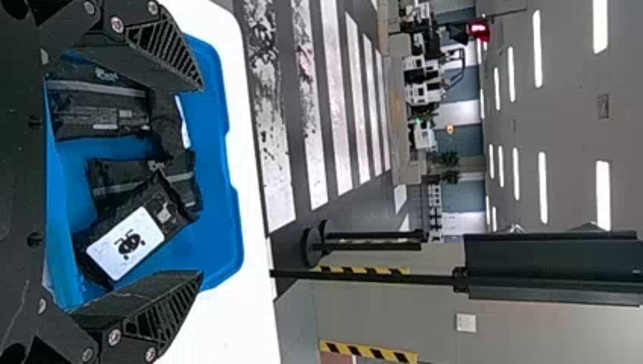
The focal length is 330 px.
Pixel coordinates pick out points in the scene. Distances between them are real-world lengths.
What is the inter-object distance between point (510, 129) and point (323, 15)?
6.26m

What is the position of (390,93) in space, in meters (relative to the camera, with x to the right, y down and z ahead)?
(1.482, -1.894, 7.086)

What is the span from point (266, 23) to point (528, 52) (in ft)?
18.95

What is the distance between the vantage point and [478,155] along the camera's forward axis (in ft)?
36.12

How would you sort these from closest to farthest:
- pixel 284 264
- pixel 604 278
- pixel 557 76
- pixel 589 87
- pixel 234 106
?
pixel 234 106 < pixel 604 278 < pixel 284 264 < pixel 589 87 < pixel 557 76

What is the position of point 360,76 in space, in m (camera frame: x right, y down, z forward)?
(0.550, -1.500, 4.714)

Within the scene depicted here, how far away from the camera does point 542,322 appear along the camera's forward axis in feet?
7.05

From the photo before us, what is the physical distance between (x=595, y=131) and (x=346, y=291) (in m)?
3.41

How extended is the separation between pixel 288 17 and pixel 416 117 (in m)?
7.23

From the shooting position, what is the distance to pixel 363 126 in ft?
15.33

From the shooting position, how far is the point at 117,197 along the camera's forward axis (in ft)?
1.17

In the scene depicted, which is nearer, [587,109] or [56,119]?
[56,119]

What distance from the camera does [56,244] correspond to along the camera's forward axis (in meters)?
0.27

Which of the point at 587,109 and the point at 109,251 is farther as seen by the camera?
the point at 587,109

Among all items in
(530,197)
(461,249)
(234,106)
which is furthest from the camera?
(530,197)

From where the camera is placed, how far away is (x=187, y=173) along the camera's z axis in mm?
418

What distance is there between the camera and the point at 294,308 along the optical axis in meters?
2.42

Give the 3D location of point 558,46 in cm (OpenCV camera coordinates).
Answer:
(335.0, -190.6, 459.3)

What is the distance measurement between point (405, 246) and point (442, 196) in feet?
32.11

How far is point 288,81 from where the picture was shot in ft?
8.36

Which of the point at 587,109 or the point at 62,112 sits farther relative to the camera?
the point at 587,109

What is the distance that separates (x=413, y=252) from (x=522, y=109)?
5578mm

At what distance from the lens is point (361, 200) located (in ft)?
14.37
